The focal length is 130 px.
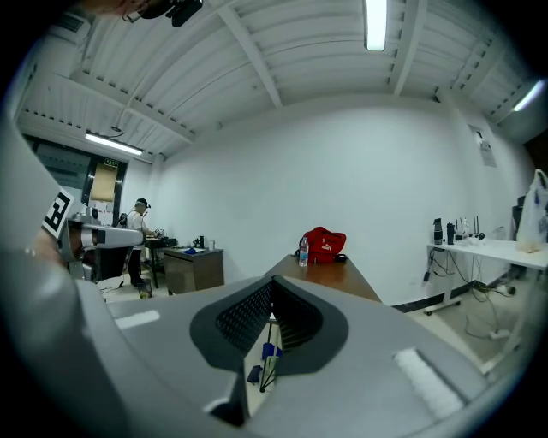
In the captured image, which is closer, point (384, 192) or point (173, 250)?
point (384, 192)

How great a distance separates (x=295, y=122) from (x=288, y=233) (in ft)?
4.379

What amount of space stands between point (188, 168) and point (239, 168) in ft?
3.959

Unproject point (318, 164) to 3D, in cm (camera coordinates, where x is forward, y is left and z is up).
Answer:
(126.4, -46.0, 54.8)

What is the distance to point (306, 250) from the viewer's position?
935mm

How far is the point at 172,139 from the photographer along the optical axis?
6.714 ft

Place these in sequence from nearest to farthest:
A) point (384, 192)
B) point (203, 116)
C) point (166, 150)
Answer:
point (384, 192) < point (203, 116) < point (166, 150)

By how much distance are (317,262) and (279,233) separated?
0.524 m

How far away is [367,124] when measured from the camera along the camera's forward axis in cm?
108.6

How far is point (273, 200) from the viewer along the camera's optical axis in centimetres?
141.1

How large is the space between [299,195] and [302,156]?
1.470ft

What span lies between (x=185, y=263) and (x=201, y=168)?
1475 mm

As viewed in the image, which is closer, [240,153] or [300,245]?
[300,245]

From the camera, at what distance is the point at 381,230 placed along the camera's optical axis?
1.017 m

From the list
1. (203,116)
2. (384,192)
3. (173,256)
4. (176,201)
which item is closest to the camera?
(384,192)

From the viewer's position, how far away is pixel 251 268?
1.449m

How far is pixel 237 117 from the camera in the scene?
1.746 m

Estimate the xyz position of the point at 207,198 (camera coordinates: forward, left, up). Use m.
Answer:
(1.777, 0.986, 0.281)

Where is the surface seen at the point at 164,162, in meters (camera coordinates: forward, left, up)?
(2.483, 2.694, 1.351)

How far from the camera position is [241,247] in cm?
151.6

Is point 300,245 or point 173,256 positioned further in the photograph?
point 173,256

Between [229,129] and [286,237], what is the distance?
1853 millimetres

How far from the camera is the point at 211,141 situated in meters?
1.883
